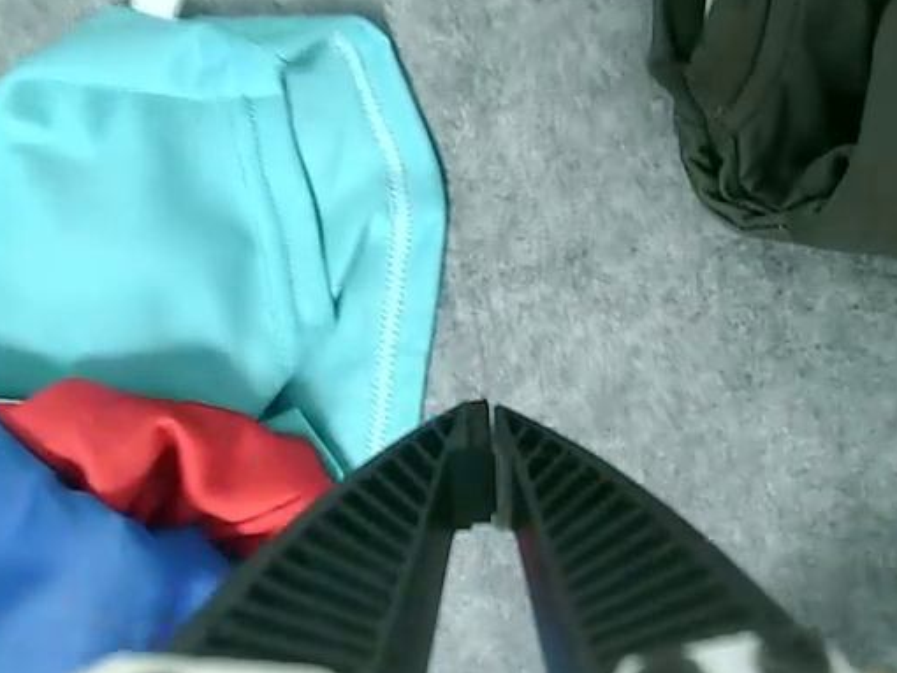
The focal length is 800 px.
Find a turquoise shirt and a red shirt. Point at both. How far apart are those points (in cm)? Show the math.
Turquoise shirt: at (208, 217), depth ≈ 21.2 cm
Red shirt: at (162, 464), depth ≈ 19.7 cm
Offset in the image plane ≈ 6.2 cm
Depth offset = 21.2 - 19.7 = 1.5 cm
Distance = sqrt(offset in the image plane^2 + depth offset^2) = sqrt(6.2^2 + 1.5^2) = 6.4 cm
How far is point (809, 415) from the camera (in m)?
0.24
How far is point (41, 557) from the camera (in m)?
0.19
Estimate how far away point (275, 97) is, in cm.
20.9
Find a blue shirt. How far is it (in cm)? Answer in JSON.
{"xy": [65, 586], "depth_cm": 19.1}
